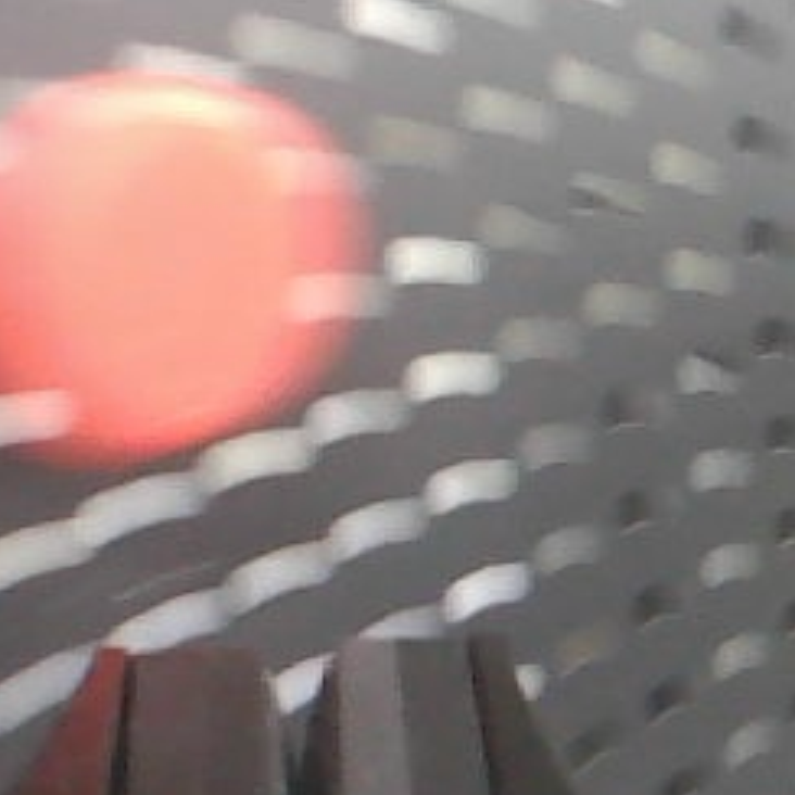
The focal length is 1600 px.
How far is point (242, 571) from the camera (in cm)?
19.7
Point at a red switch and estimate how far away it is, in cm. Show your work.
Pixel: (148, 242)
Endpoints: (144, 76), (144, 457)
Size in pixels = 457 - 76 = 381 px
Physical size: about 3.9 cm
Distance = focal length * physical size / size in pixels = 1600 * 3.9 / 381 = 16.4 cm
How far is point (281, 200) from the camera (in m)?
0.170
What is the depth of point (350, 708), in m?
0.100
